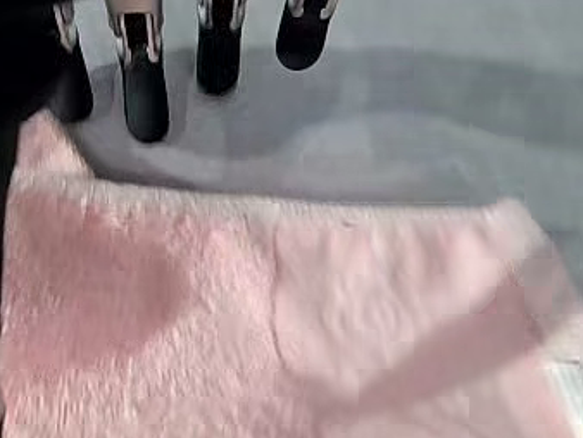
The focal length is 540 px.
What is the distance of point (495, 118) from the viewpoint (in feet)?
1.02

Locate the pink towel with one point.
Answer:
[295,399]

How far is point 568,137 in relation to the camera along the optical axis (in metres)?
0.34

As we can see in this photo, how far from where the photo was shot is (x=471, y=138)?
0.31 m

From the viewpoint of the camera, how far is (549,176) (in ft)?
1.13

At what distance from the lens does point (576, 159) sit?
1.156ft
